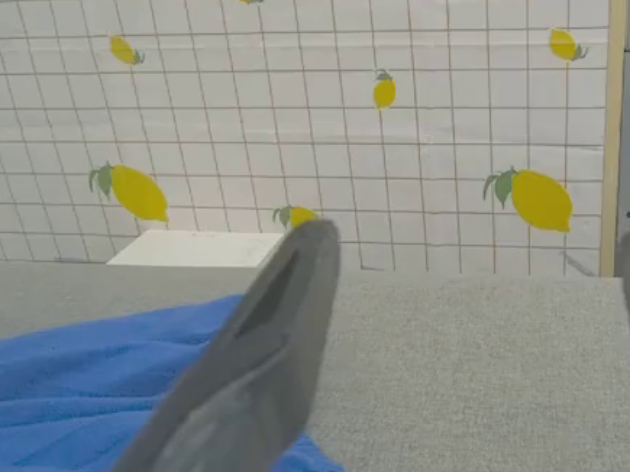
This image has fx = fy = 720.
Depth-wise, which is further back, the spot at x=385, y=403 or the spot at x=624, y=110? The spot at x=624, y=110.
Quick one: the spot at x=483, y=419 or the spot at x=196, y=62, which is farther out from the camera? The spot at x=196, y=62.
In this image, which is closer: the spot at x=552, y=81 or the spot at x=556, y=322? The spot at x=556, y=322.
please estimate depth for the spot at x=151, y=36 98.6 cm.
How long would a straight line from the spot at x=556, y=322 to the spot at x=151, y=36 be? 75.8 cm.
